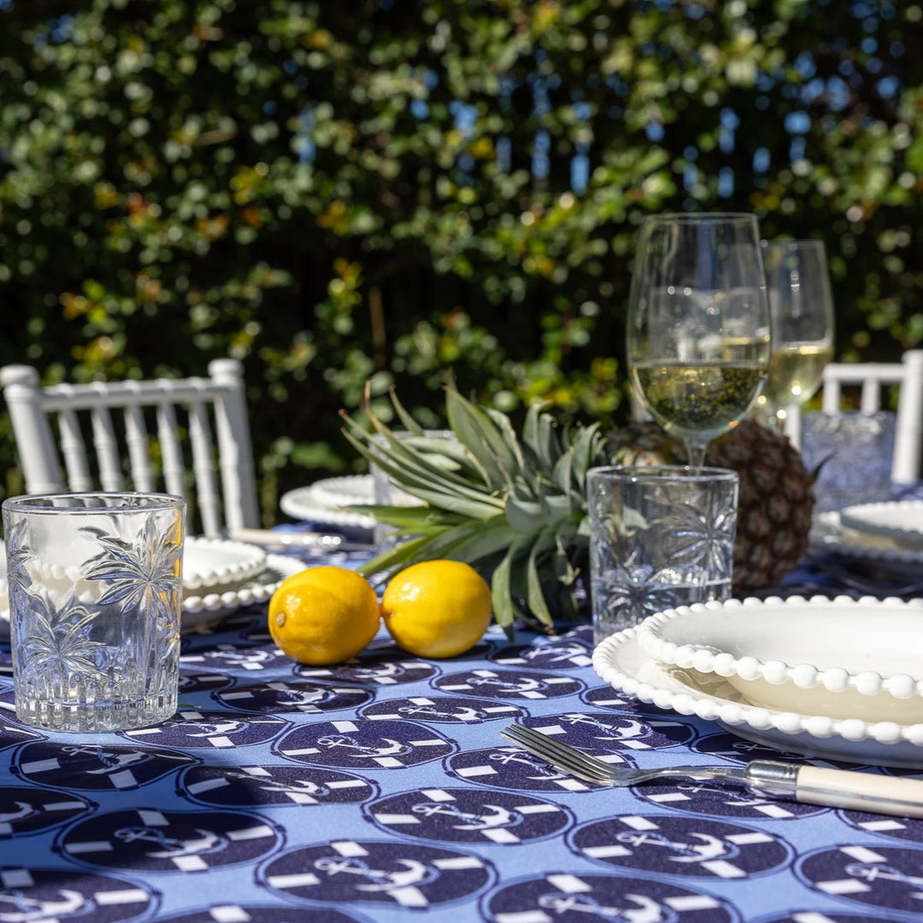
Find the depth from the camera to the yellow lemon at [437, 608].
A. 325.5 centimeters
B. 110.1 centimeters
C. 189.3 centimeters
B
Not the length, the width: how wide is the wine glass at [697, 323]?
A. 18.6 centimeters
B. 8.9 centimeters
B
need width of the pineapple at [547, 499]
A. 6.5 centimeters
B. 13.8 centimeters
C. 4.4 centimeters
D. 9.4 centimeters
B
